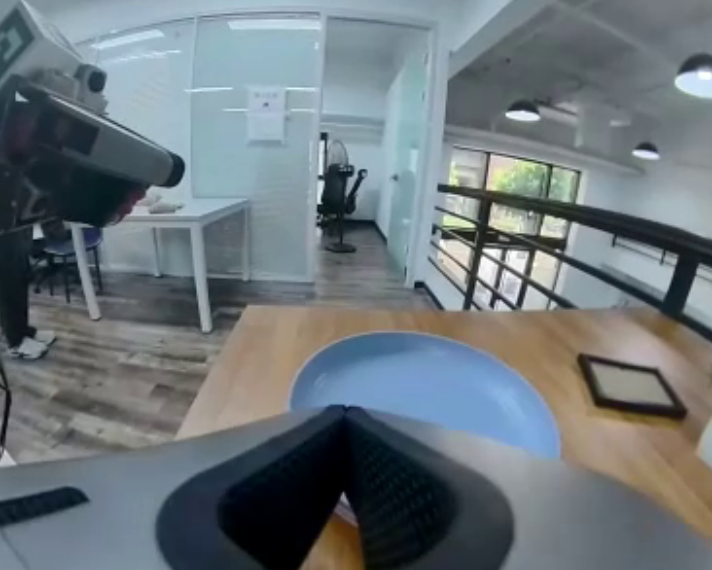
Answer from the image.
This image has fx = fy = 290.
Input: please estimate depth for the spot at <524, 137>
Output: 434.2 centimetres
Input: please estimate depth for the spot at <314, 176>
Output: 236.1 centimetres
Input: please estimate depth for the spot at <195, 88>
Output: 198.4 centimetres
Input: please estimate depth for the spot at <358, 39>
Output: 235.9 centimetres
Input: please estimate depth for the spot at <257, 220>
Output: 246.6 centimetres
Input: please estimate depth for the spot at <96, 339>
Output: 150.9 centimetres
